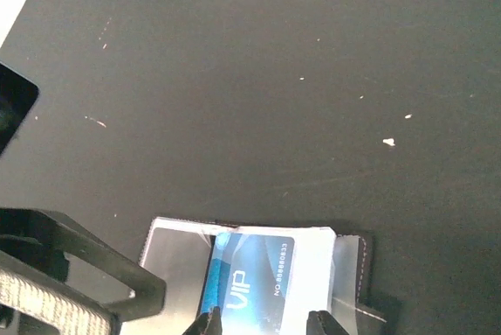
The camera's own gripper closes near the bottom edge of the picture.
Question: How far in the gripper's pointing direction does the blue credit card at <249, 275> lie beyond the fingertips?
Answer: 83 mm.

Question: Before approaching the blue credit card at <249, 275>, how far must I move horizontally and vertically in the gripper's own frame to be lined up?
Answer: Left by 7 mm, then down by 43 mm.

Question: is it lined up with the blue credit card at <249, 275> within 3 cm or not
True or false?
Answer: False.

